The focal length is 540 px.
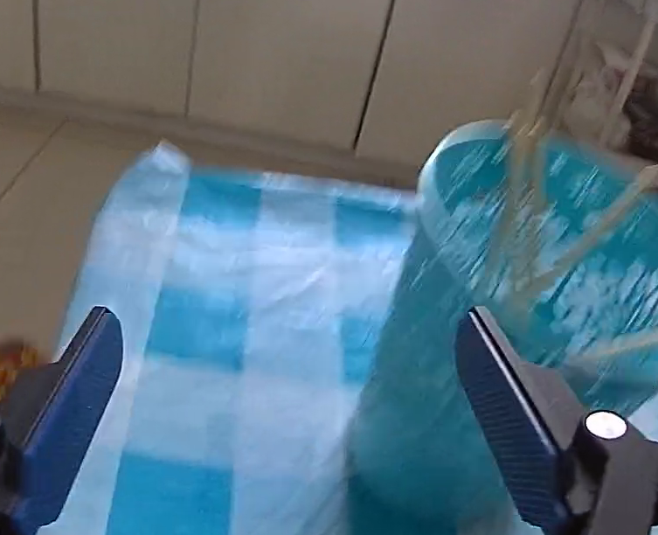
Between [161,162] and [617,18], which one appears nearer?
[161,162]

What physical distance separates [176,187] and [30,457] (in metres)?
0.322

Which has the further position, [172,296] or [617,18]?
[617,18]

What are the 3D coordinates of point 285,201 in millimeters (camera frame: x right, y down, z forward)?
(-32, -48, 390)

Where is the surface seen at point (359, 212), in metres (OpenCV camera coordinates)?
(0.023, -0.041, 0.402)

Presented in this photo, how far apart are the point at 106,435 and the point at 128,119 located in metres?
1.010

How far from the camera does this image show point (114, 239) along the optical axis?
0.325m

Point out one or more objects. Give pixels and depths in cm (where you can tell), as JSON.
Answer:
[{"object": "teal basket", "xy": [537, 313]}, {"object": "checked desk", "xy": [235, 304], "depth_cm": 31.7}]

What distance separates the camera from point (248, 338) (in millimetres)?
302

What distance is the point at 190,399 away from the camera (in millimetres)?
265

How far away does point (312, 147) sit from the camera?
3.707 feet

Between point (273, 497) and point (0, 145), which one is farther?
point (0, 145)

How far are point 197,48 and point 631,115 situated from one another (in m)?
0.842

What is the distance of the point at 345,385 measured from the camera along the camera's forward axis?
296 millimetres

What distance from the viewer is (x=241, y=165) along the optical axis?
111.3cm

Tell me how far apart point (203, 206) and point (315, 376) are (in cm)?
14.8

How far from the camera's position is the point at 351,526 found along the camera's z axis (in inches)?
9.34

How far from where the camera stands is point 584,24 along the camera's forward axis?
881 mm
